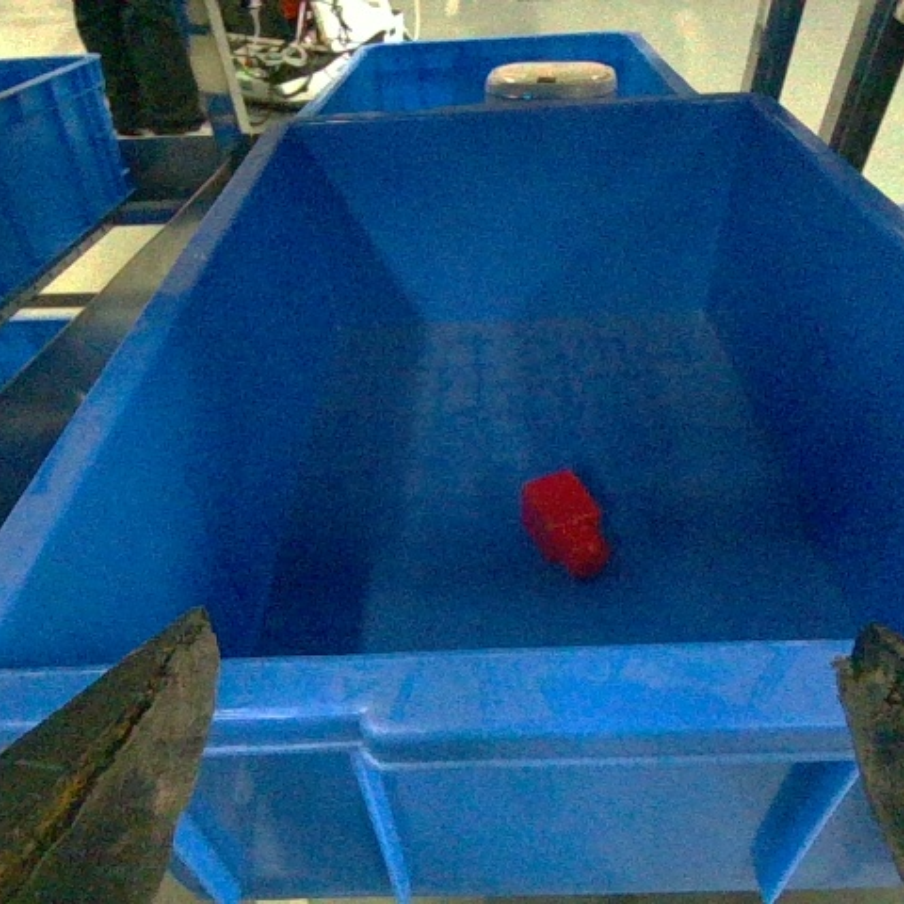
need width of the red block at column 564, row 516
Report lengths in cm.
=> around 4.2 cm
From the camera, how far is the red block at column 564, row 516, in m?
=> around 0.411 m
